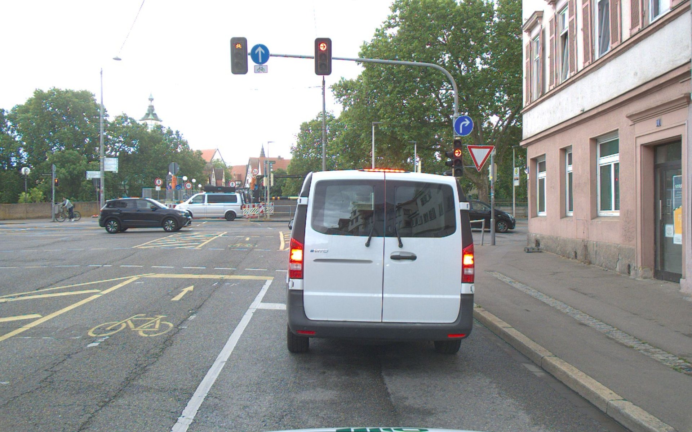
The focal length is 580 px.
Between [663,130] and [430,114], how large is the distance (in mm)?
30751

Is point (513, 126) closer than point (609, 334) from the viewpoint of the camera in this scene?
No

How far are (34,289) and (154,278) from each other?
2.11 meters

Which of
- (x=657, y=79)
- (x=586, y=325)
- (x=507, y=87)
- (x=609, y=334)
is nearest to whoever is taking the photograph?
(x=609, y=334)

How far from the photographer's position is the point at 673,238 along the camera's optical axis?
447 inches

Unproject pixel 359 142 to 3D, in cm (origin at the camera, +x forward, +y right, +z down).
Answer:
(4954, 71, -573)

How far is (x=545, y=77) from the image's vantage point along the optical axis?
57.1 feet

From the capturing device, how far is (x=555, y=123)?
16.5m

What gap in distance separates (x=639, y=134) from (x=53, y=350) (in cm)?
1071

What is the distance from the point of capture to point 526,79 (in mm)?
19490

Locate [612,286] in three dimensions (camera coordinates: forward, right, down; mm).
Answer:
(10754, 4817, 1297)

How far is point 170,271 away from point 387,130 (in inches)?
1224

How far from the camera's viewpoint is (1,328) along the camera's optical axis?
23.1ft

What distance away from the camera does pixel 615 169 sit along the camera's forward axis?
43.3ft

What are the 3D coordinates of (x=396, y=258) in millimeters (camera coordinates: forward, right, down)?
(5382, 412, 407)

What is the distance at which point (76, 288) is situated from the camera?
10097 mm

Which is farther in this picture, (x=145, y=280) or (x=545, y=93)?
(x=545, y=93)

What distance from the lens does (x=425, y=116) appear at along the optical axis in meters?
41.6

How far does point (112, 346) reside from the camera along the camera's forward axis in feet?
20.7

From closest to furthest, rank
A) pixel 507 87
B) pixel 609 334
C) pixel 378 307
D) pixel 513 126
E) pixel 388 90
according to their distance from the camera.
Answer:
1. pixel 378 307
2. pixel 609 334
3. pixel 388 90
4. pixel 507 87
5. pixel 513 126

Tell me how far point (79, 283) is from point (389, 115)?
33.3 m

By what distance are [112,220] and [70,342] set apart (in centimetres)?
2186

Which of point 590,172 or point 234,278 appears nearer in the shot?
point 234,278
